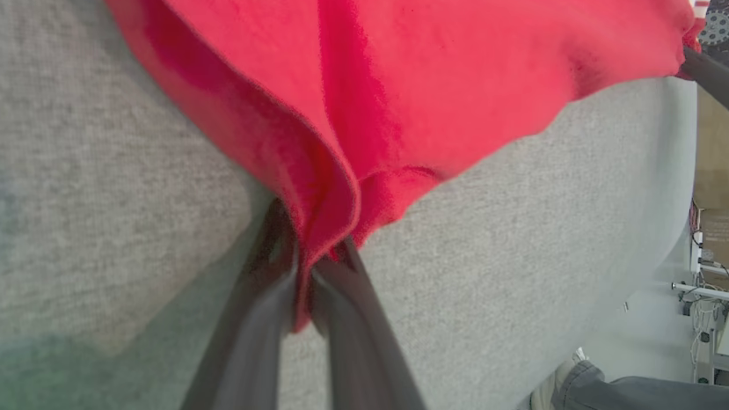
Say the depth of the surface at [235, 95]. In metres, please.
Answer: 0.077
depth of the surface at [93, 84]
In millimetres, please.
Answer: 60
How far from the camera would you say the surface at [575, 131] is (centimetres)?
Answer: 20.4
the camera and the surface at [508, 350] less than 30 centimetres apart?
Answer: yes
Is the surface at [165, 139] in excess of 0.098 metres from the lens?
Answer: no
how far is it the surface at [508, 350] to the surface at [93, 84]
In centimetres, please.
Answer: 18.6
